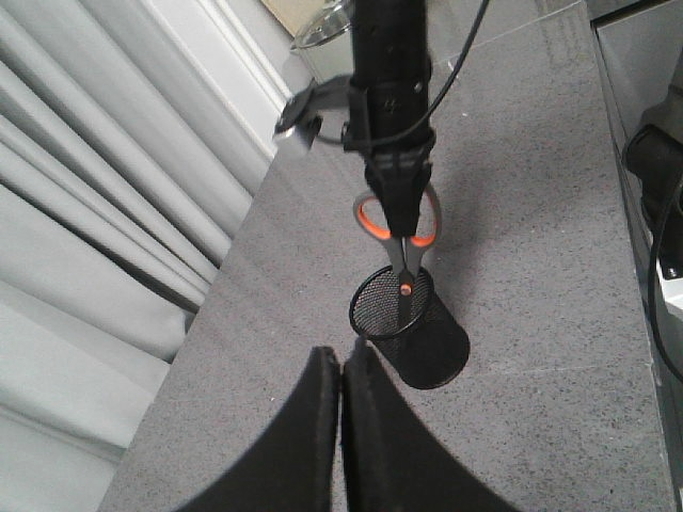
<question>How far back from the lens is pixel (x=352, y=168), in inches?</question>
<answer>35.7 in</answer>
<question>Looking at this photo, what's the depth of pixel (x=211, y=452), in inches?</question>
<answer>24.3 in</answer>
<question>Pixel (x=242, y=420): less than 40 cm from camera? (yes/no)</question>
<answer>No</answer>
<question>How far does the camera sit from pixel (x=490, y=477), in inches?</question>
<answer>17.0 in</answer>
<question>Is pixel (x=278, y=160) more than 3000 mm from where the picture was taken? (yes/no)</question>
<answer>No</answer>
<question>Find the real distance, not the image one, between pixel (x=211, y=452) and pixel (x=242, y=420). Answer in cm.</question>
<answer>4.9 cm</answer>
